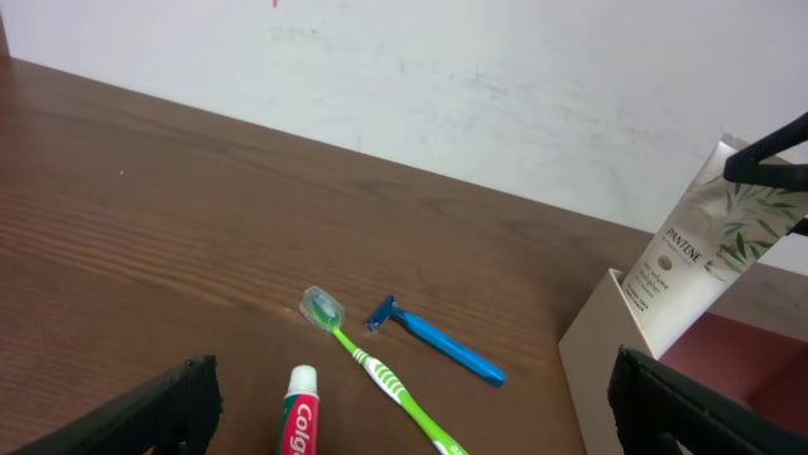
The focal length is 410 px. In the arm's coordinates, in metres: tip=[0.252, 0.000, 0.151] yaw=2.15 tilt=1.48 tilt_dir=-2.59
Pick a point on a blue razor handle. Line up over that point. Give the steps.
Blue razor handle: pixel (419, 327)
Spot straight below the gripper: below the image
Error right in the image ~ 0.056 m
Error up in the image ~ 0.174 m
Image right, in the arm's axes = (cos(yaw), sin(yaw)) = (cos(2.15), sin(2.15)) = (-0.547, 0.837)
Image up, in the arm's axes = (-sin(yaw), cos(yaw)) = (-0.837, -0.547)
Move = error right * image right + error up * image up = 0.056 * (-0.547, 0.837) + 0.174 * (-0.837, -0.547) = (-0.176, -0.048) m
Target = tip + move = (0.252, 0.000) + (-0.176, -0.048) = (0.076, -0.048) m
Distance to move = sqrt((-0.176)**2 + (-0.048)**2) = 0.182 m
Lined up to begin with (within 0.02 m)? 0.182 >= 0.02, so no
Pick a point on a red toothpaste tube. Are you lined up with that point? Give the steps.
Red toothpaste tube: pixel (301, 402)
Spot straight below the gripper: below the image
Error right in the image ~ -0.020 m
Error up in the image ~ 0.086 m
Image right, in the arm's axes = (cos(yaw), sin(yaw)) = (cos(2.15), sin(2.15)) = (-0.547, 0.837)
Image up, in the arm's axes = (-sin(yaw), cos(yaw)) = (-0.837, -0.547)
Move = error right * image right + error up * image up = -0.020 * (-0.547, 0.837) + 0.086 * (-0.837, -0.547) = (-0.061, -0.064) m
Target = tip + move = (0.252, 0.000) + (-0.061, -0.064) = (0.191, -0.064) m
Distance to move = sqrt((-0.061)**2 + (-0.064)**2) = 0.088 m
Lined up (within 0.02 m)? 0.088 >= 0.02, so no
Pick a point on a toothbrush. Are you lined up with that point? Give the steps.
Toothbrush: pixel (321, 309)
Spot straight below the gripper: below the image
Error right in the image ~ -0.022 m
Error up in the image ~ 0.172 m
Image right, in the arm's axes = (cos(yaw), sin(yaw)) = (cos(2.15), sin(2.15)) = (-0.547, 0.837)
Image up, in the arm's axes = (-sin(yaw), cos(yaw)) = (-0.837, -0.547)
Move = error right * image right + error up * image up = -0.022 * (-0.547, 0.837) + 0.172 * (-0.837, -0.547) = (-0.132, -0.112) m
Target = tip + move = (0.252, 0.000) + (-0.132, -0.112) = (0.120, -0.112) m
Distance to move = sqrt((-0.132)**2 + (-0.112)**2) = 0.173 m
Lined up (within 0.02 m)? 0.173 >= 0.02, so no
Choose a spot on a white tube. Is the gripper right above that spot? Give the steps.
White tube: pixel (730, 219)
Spot straight below the gripper: below the image
Error right in the image ~ 0.194 m
Error up in the image ~ 0.143 m
Image right, in the arm's axes = (cos(yaw), sin(yaw)) = (cos(2.15), sin(2.15)) = (-0.547, 0.837)
Image up, in the arm's axes = (-sin(yaw), cos(yaw)) = (-0.837, -0.547)
Move = error right * image right + error up * image up = 0.194 * (-0.547, 0.837) + 0.143 * (-0.837, -0.547) = (-0.226, 0.084) m
Target = tip + move = (0.252, 0.000) + (-0.226, 0.084) = (0.026, 0.084) m
Distance to move = sqrt((-0.226)**2 + 0.084**2) = 0.241 m
Lined up (within 0.02 m)? 0.241 >= 0.02, so no
